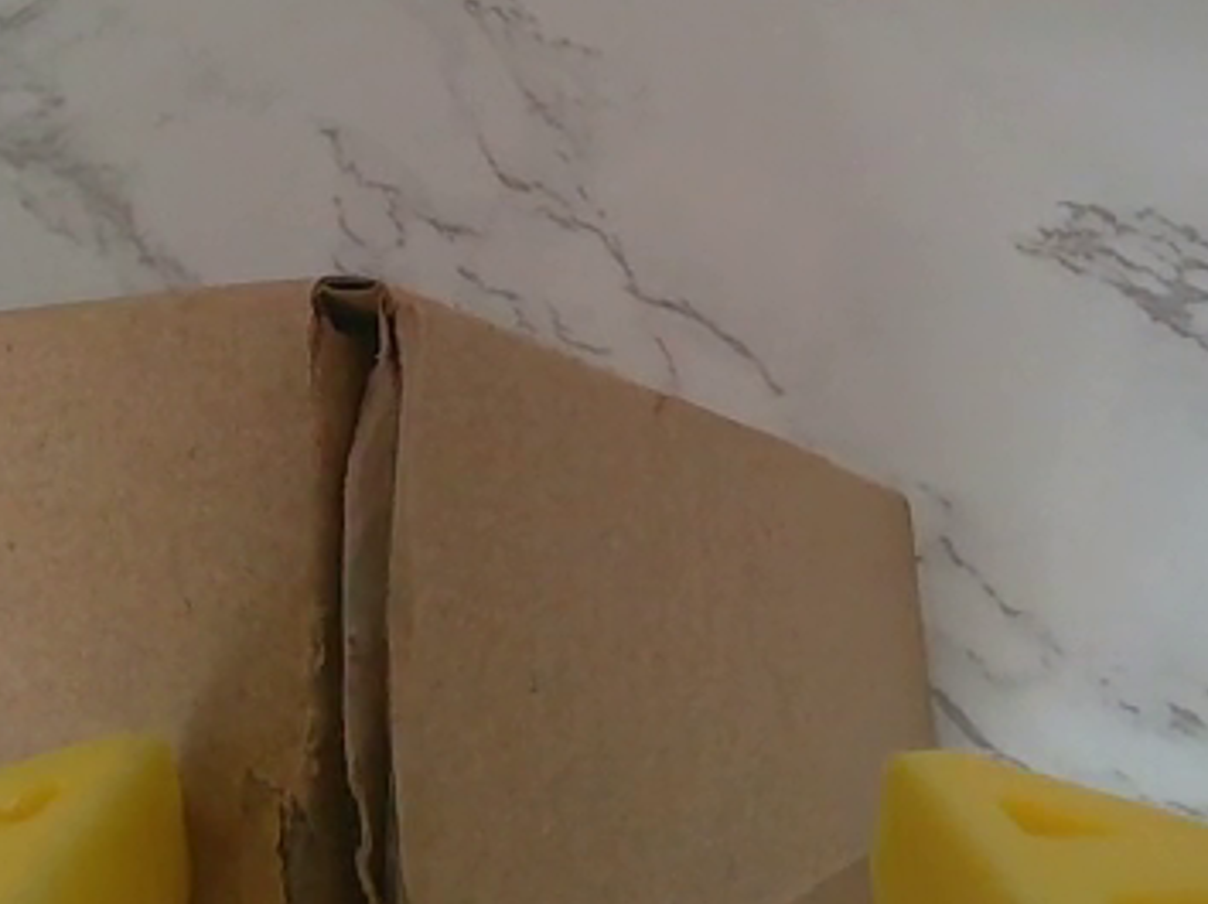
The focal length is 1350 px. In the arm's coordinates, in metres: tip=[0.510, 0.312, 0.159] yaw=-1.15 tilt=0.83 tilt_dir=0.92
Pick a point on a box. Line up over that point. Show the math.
Box: pixel (595, 625)
Going straight down, the gripper lands at: (650, 790)
Offset right in the picture ≈ -0.004 m
Offset up in the picture ≈ 0.014 m
Picture right, in the arm's axes = (cos(yaw), sin(yaw)) = (cos(-1.15), sin(-1.15)) = (0.408, -0.913)
Picture up, in the arm's axes = (-sin(yaw), cos(yaw)) = (0.913, 0.408)
Move = offset right × picture right + offset up × picture up = -0.004 × (0.408, -0.913) + 0.014 × (0.913, 0.408) = (0.011, 0.009) m
Goal = tip + move = (0.510, 0.312) + (0.011, 0.009) = (0.521, 0.321) m
Distance to move = √(0.011² + 0.009²) = 0.014 m
Already lined up (within 0.02 m)? 0.014 < 0.02, so yes
